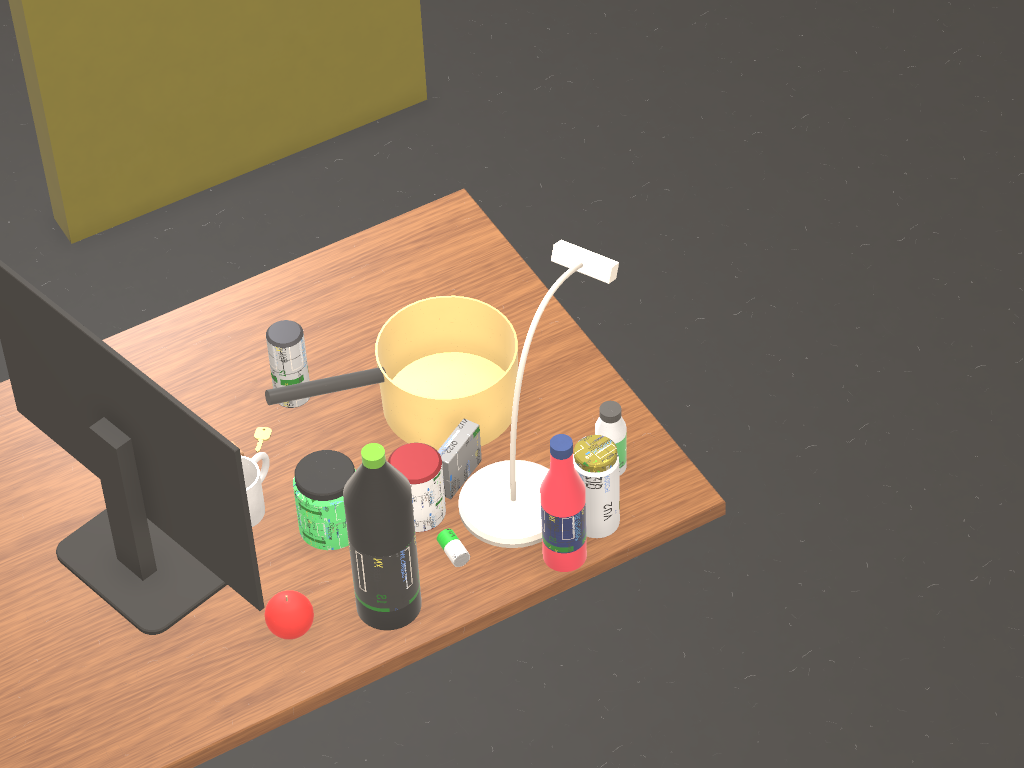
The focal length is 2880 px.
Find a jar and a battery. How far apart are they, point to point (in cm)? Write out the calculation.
Jar: pixel (322, 498), depth: about 385.6 cm
Battery: pixel (453, 547), depth: about 390.2 cm
Difference across the image: about 18.7 cm
Depth difference = 390.2 - 385.6 = 4.6 cm
Straight-line distance = sqrt(difference across the image^2 + depth difference^2) = sqrt(18.7^2 + 4.6^2) = 19.3 cm
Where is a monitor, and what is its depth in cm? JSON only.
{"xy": [141, 464], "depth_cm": 374.0}
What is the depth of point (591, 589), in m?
5.079
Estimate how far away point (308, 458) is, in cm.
389.5
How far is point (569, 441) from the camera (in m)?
3.750
